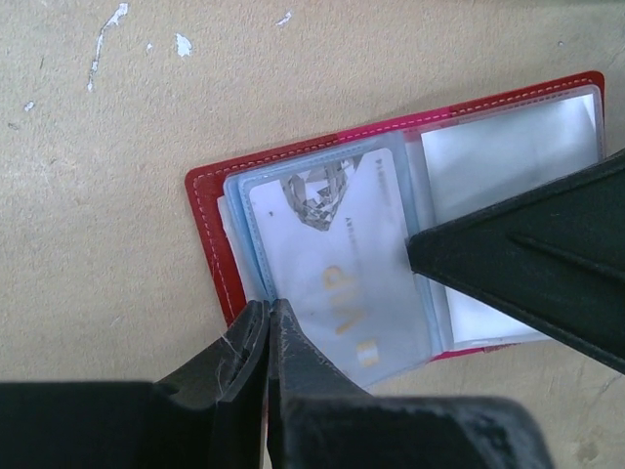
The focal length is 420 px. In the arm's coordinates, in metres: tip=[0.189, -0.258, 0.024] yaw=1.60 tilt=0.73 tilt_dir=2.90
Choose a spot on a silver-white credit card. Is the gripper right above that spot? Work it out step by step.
Silver-white credit card: at (330, 264)
Going straight down, the gripper lands at: (263, 298)
Gap right in the picture ≈ 0.023 m
Gap up in the picture ≈ 0.015 m
Picture right, in the arm's axes = (cos(yaw), sin(yaw)) = (cos(1.60), sin(1.60)) = (-0.029, 1.000)
Picture up, in the arm's axes = (-sin(yaw), cos(yaw)) = (-1.000, -0.029)
Move = gap right × picture right + gap up × picture up = 0.023 × (-0.029, 1.000) + 0.015 × (-1.000, -0.029) = (-0.016, 0.023) m
Goal = tip + move = (0.189, -0.258) + (-0.016, 0.023) = (0.173, -0.235) m
Length of the move = √((-0.016)² + 0.023²) = 0.028 m
Lined up (within 0.02 m)? 0.028 ≥ 0.02, so no
